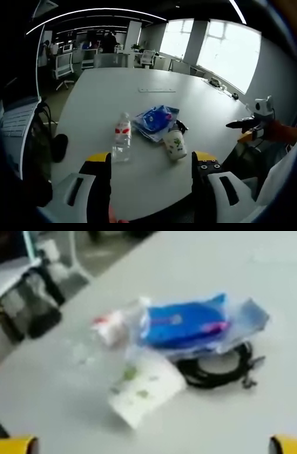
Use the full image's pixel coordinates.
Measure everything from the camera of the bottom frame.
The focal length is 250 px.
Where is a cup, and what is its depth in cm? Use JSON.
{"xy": [143, 386], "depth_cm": 27.3}
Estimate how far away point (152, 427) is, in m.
0.283
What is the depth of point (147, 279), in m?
0.616
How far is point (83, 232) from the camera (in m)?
4.256
